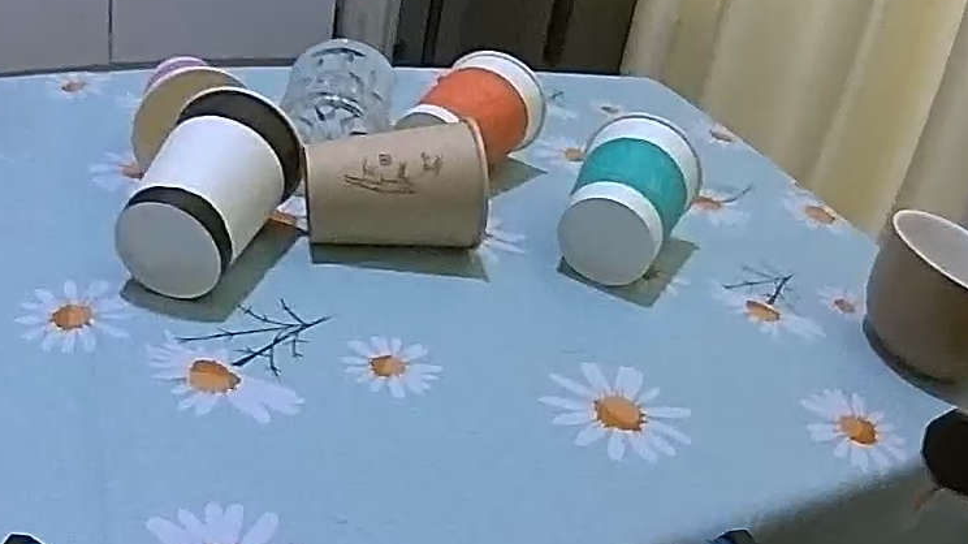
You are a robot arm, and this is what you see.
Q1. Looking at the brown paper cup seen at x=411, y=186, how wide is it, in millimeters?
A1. Around 58 millimeters.

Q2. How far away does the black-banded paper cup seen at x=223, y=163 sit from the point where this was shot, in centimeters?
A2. Around 36.0 centimeters.

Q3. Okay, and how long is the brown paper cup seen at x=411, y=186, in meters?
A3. Around 0.088 meters.

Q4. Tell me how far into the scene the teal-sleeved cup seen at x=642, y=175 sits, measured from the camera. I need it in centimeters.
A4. Around 41.0 centimeters.

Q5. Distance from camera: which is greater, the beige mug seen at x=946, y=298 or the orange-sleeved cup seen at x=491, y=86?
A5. The orange-sleeved cup.

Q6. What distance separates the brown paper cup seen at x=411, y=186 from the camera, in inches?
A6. Around 15.4 inches.

